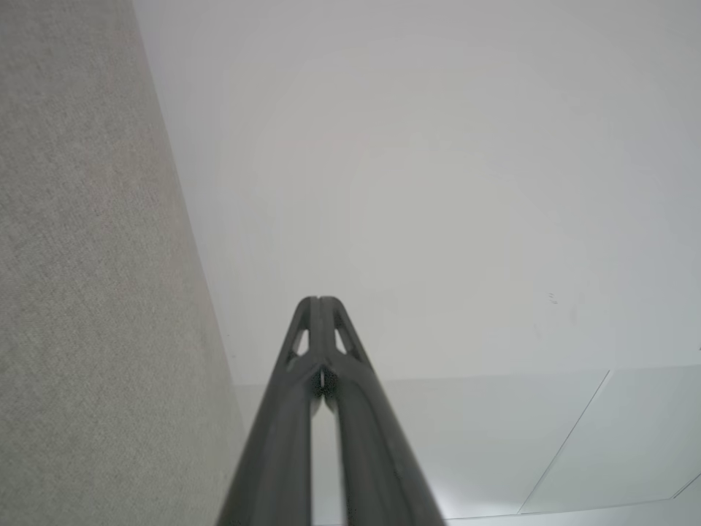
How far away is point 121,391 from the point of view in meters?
0.232

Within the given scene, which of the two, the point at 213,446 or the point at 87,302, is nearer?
the point at 87,302

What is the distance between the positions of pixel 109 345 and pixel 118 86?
0.628 ft

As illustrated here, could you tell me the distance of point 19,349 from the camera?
151mm

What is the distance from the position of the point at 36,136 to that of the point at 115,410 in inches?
6.89

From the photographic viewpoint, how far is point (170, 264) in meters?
0.324

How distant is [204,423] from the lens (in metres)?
0.397

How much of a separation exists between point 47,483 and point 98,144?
0.657 ft

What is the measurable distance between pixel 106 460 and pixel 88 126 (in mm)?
216

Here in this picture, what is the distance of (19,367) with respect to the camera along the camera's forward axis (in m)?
0.151

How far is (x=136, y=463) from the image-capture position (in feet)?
0.816

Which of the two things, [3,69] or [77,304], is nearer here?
[3,69]

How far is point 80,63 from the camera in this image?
201 mm

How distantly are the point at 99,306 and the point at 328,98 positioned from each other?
0.354 m

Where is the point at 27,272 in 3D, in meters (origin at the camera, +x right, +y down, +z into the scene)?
(-0.156, 0.005, 0.156)

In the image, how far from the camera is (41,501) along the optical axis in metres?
0.163

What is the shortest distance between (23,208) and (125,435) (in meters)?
0.168

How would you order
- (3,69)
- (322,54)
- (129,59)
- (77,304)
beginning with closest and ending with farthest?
(3,69) < (77,304) < (129,59) < (322,54)

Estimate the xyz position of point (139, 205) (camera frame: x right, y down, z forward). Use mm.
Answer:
(-168, -46, 267)

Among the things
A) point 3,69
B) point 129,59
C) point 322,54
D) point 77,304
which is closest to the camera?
point 3,69

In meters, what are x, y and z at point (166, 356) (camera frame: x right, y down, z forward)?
(-0.162, 0.082, 0.302)

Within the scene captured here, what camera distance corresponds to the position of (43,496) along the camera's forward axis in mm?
164
